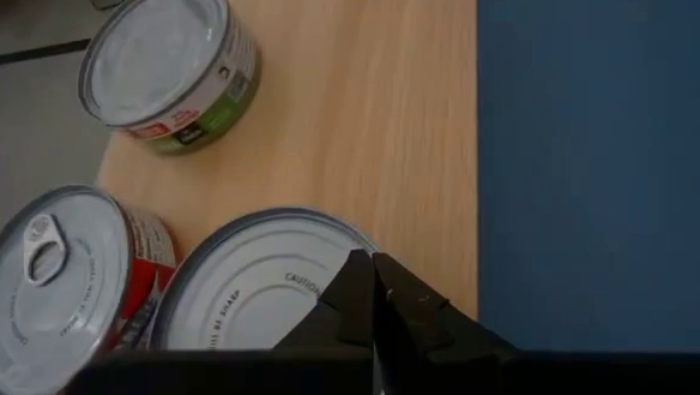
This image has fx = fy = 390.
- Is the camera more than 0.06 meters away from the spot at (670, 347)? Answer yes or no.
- yes
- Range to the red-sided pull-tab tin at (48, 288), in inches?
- 5.9 inches
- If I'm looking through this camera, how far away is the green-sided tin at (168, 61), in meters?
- 0.171 meters
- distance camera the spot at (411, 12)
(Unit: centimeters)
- 18.1 centimeters
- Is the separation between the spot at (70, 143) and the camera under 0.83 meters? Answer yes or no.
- no
